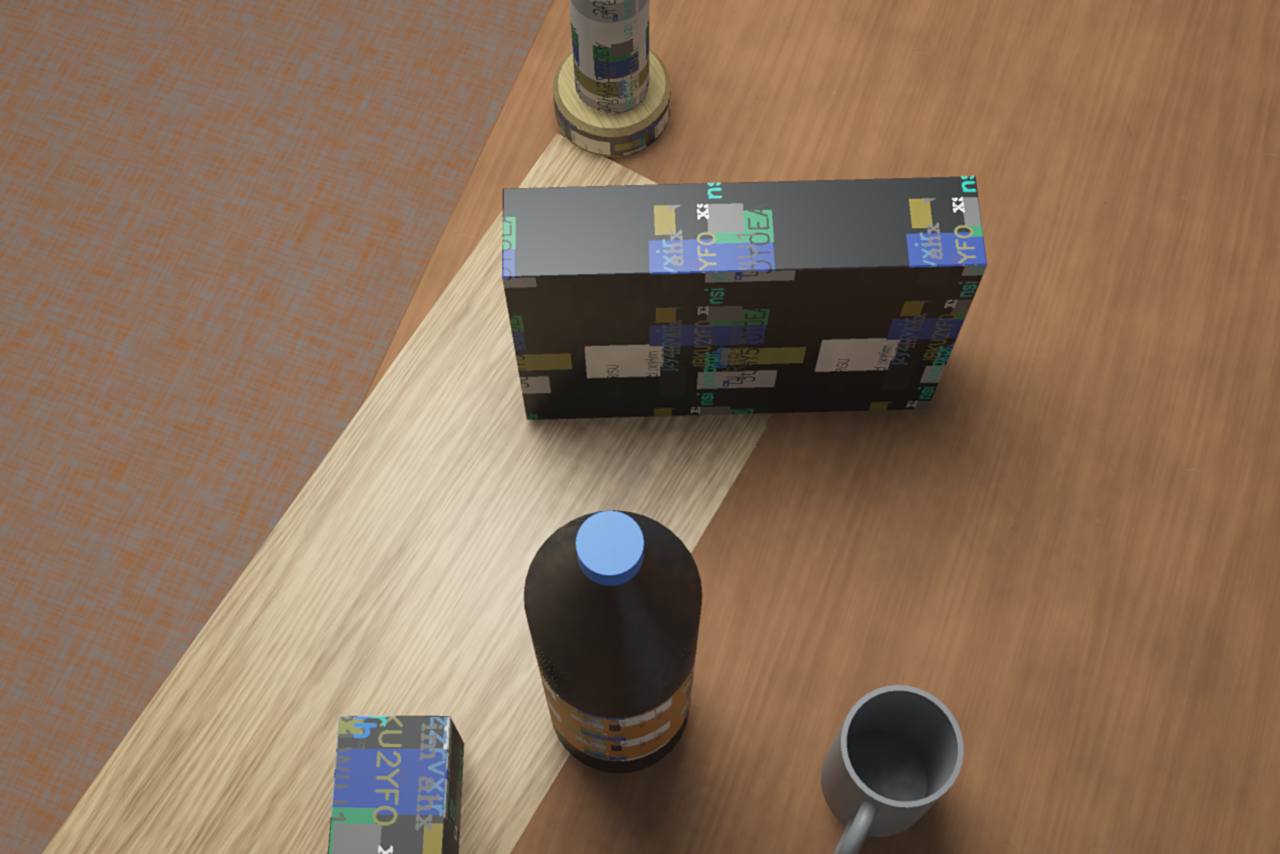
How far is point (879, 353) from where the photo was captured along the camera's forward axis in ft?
3.217

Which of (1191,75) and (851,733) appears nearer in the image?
(851,733)

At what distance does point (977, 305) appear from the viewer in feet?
3.595

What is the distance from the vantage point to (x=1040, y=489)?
3.419 ft

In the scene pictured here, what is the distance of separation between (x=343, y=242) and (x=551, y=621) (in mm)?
1462

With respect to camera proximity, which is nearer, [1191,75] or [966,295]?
[966,295]

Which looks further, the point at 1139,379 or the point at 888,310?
the point at 1139,379

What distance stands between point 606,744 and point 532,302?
10.05 inches

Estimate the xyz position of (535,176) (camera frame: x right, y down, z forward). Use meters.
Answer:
(-0.076, -0.181, 1.137)

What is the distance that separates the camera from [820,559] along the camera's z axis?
3.357 feet

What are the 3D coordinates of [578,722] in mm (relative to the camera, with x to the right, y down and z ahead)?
(-34, 161, 859)

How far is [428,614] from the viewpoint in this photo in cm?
100.9

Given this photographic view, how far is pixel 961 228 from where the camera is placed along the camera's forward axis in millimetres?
887

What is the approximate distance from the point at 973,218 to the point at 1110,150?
30.9cm

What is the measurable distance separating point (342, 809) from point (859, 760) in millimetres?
314

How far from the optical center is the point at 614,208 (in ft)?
2.930

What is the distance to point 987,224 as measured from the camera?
112.1cm

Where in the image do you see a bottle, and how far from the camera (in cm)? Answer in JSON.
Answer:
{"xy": [615, 637], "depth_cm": 73.5}
